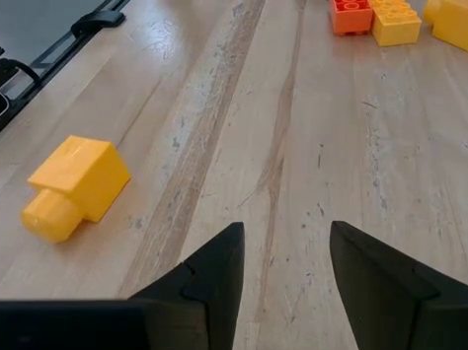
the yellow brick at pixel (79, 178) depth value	17 centimeters
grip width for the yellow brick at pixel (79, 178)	6 centimeters
